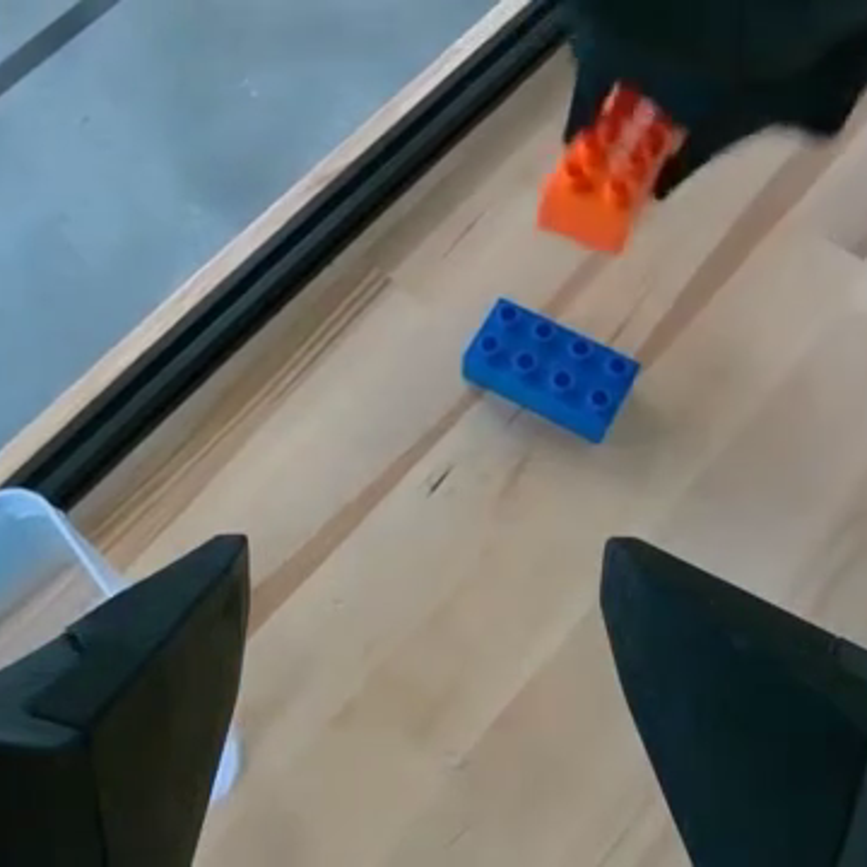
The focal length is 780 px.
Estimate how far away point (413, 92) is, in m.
0.383
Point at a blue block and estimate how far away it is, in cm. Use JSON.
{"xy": [533, 360], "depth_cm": 31.3}
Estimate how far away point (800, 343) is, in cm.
32.4
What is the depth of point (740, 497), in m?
0.303
